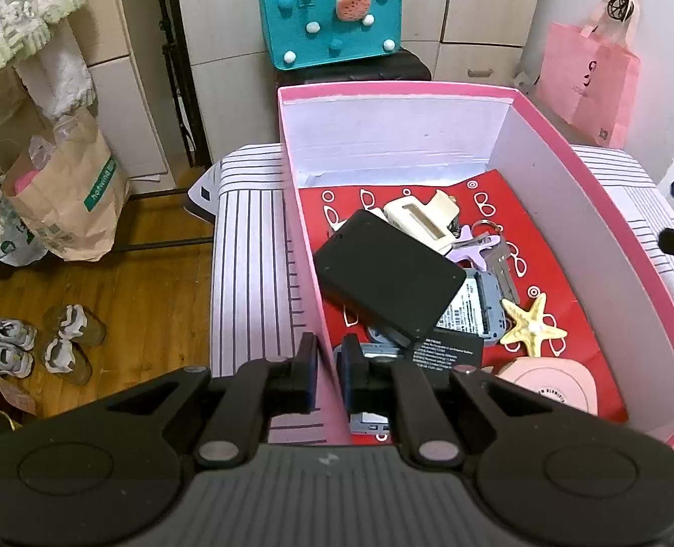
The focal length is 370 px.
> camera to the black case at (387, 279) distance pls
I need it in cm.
22.6 centimetres
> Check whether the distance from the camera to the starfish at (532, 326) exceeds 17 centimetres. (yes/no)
yes
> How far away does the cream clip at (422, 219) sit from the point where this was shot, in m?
0.274 metres
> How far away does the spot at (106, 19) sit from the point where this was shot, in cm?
67.3 centimetres
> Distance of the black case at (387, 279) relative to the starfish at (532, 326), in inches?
4.4 inches
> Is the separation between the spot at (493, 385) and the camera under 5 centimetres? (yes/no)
no
